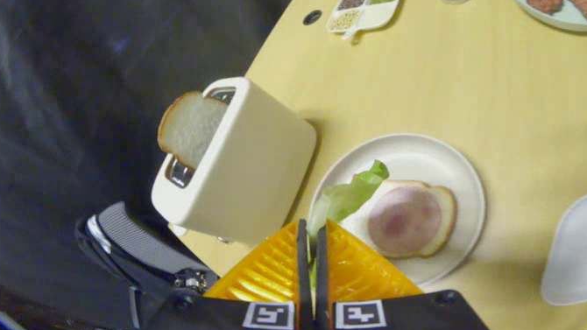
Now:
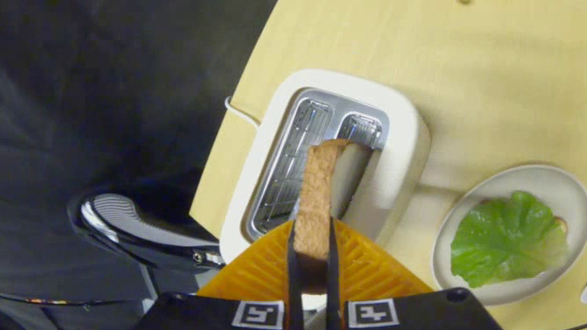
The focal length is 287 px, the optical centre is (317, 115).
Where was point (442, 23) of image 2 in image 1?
[338, 61]
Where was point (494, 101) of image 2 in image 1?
[368, 103]
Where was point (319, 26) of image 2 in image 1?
[266, 82]
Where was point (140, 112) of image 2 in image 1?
[151, 157]
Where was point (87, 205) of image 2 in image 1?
[92, 217]
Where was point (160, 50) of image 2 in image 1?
hidden
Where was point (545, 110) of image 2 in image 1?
[412, 98]
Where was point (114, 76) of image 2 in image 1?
[133, 125]
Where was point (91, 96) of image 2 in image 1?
[114, 137]
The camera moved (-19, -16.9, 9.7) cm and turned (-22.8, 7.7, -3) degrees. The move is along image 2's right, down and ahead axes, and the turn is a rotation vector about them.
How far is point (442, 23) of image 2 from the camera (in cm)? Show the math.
In image 1: (338, 61)
Lens distortion: too large to triangulate
Depth ≈ 35.7 cm
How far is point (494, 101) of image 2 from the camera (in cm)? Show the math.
In image 1: (368, 103)
Lens distortion: too large to triangulate
Depth ≈ 30.7 cm
